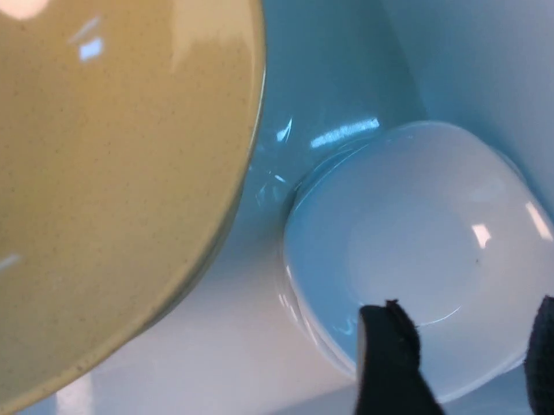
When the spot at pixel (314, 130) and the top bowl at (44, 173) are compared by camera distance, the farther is the spot at pixel (314, 130).
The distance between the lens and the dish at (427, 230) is 11 in.
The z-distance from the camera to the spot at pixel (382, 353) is 4 in.
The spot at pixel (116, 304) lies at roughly 6 in from the camera.
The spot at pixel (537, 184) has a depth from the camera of 10 in.
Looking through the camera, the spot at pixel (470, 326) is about 11 in away.
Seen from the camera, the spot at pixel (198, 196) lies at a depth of 6 in.
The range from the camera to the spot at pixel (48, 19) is 9 in.
